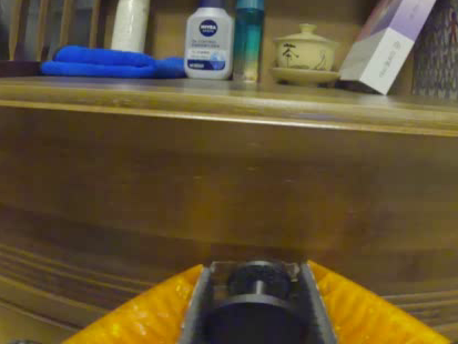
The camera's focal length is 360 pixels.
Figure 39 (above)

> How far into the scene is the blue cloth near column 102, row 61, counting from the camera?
339 mm
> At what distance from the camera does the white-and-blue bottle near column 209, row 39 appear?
411 mm
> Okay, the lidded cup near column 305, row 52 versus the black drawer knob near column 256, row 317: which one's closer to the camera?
the black drawer knob
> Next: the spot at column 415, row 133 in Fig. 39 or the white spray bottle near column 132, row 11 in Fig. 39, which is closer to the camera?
the spot at column 415, row 133 in Fig. 39
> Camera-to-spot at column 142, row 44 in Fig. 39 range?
434 mm
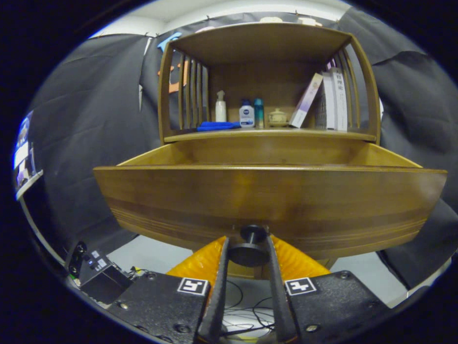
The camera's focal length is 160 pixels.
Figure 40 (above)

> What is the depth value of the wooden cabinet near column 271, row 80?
551 mm
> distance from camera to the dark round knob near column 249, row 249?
109 mm
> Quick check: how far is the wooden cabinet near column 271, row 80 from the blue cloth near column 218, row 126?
338 mm
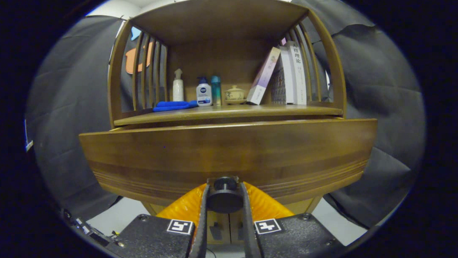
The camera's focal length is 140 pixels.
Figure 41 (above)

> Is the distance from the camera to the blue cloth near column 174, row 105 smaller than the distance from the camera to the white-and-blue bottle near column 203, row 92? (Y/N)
Y
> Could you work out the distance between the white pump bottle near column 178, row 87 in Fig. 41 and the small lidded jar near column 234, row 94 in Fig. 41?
237 mm
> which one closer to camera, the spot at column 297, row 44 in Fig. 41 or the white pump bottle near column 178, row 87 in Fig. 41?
the spot at column 297, row 44 in Fig. 41
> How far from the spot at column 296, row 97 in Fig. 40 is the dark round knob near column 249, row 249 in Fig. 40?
671 mm
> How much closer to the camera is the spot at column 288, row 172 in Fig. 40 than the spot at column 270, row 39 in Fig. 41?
351 mm
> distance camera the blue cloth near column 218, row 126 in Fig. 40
541 mm
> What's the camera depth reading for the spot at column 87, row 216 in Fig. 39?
153 mm
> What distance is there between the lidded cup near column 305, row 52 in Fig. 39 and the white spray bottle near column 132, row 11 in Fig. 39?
235 mm
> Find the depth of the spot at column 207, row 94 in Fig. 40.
619 mm
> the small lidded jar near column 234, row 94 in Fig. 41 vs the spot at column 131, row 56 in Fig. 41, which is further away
the spot at column 131, row 56 in Fig. 41
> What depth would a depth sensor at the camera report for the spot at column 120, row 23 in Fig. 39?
415 mm
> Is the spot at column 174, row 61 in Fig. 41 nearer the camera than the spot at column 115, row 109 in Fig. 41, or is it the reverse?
the spot at column 115, row 109 in Fig. 41
